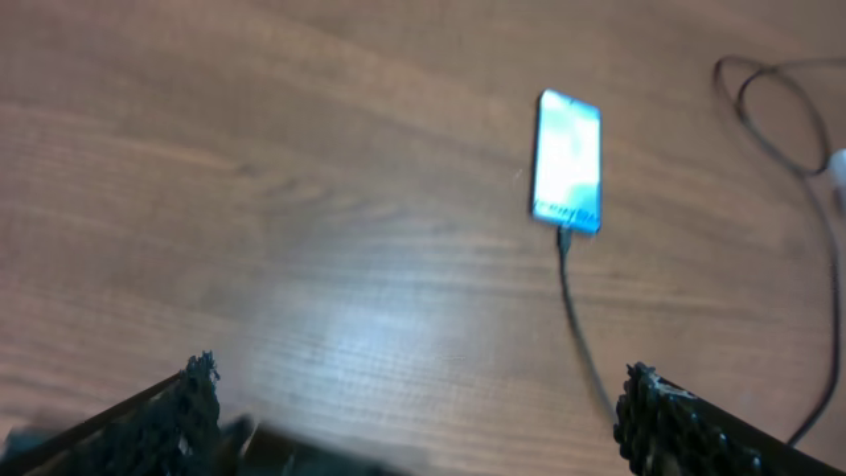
<question>Which side of the fingers is the phone on, and how far over?
(a) left by 15 cm (b) right by 15 cm</question>
<answer>(b)</answer>
<question>From the tips of the fingers, how far forward along the approach axis is the phone?
(a) 77 cm (b) 37 cm (c) 330 cm (d) 159 cm</question>
<answer>(b)</answer>
